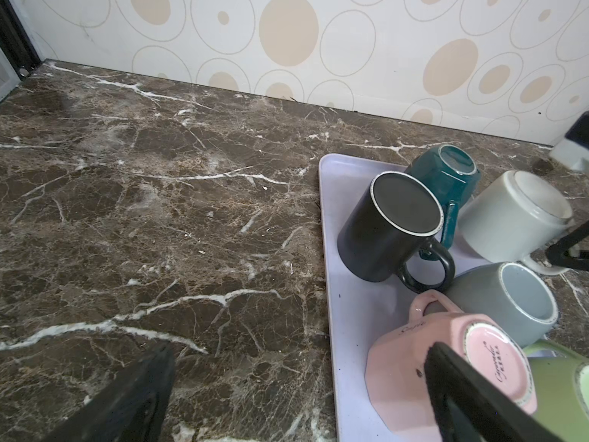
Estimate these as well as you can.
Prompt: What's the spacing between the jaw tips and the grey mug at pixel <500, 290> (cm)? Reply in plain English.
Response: Straight-line range from the fingertips to the grey mug at pixel <500, 290>: 21.1 cm.

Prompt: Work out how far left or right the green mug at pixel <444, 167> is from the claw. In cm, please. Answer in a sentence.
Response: The TCP must translate sideways to align with the green mug at pixel <444, 167>, by 16.6 cm to the right.

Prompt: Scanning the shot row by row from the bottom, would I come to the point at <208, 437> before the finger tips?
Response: Yes.

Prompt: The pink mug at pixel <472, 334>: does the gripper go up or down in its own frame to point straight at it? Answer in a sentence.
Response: To aim directly at the pink mug at pixel <472, 334>, the end effector must shift, in its own frame, down.

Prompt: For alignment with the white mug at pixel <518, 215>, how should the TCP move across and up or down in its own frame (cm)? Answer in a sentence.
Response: In the tool frame, pointing the fingers straight at the white mug at pixel <518, 215> calls for a shift of 25.2 cm to the right and 4.3 cm down.

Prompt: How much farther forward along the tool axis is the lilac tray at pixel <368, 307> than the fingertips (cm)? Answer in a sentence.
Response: The remaining forward travel before the fingers are even with the lilac tray at pixel <368, 307> is 15.3 cm.

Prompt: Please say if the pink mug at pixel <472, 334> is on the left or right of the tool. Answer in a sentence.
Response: To reach the pink mug at pixel <472, 334>, the hand has to go right.

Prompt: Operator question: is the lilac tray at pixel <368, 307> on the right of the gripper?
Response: yes

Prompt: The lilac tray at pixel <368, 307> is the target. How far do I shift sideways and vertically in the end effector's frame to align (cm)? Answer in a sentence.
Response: The in-plane displacement from the gripper axis to the lilac tray at pixel <368, 307> amounts to 8.2 cm to the right and 13.1 cm down.

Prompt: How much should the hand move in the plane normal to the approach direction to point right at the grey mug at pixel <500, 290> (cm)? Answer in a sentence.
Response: To center the grey mug at pixel <500, 290> on the tool axis, the gripper moves 17.3 cm to the right and 6.3 cm down.

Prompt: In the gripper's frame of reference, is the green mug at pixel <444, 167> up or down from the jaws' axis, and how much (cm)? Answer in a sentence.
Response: The gripper's vertical error to the green mug at pixel <444, 167>, expressed in its own frame, is 0.3 cm up.

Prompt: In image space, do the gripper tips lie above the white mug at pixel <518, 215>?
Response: No.

